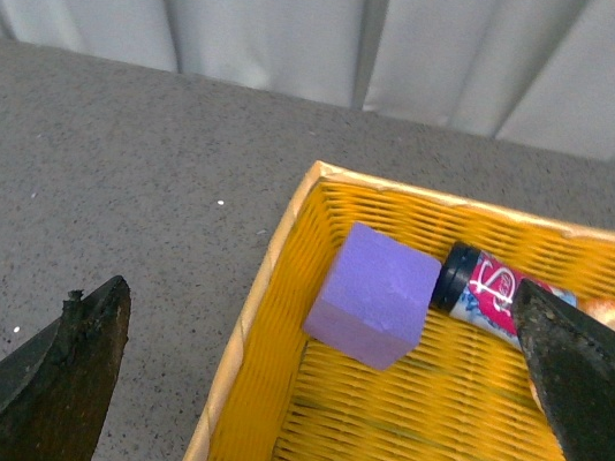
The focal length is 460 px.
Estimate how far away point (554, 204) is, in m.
0.387
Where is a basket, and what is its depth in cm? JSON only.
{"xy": [298, 410], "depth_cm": 28.4}
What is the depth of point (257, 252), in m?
0.358
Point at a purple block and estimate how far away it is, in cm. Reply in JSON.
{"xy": [370, 308], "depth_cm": 25.2}
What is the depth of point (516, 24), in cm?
34.5
